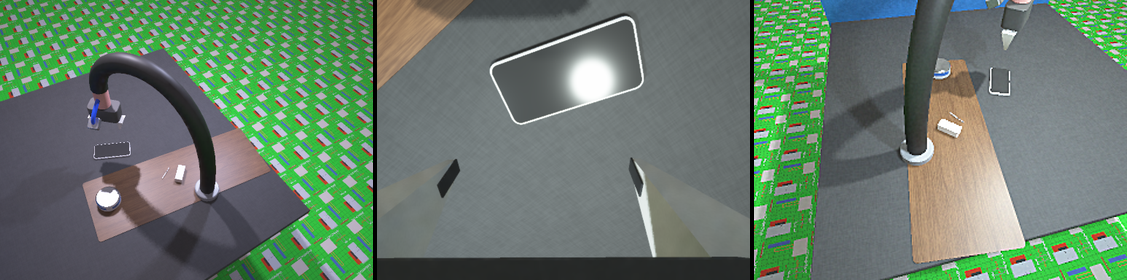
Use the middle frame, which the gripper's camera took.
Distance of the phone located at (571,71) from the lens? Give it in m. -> 0.233 m from the camera.
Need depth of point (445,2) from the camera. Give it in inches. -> Roughly 8.2 in from the viewpoint.
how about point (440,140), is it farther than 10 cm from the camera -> Yes
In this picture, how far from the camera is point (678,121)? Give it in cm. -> Its depth is about 27.0 cm.
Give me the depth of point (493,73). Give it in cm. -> Around 23.3 cm.
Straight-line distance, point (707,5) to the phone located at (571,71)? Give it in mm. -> About 134 mm apart.
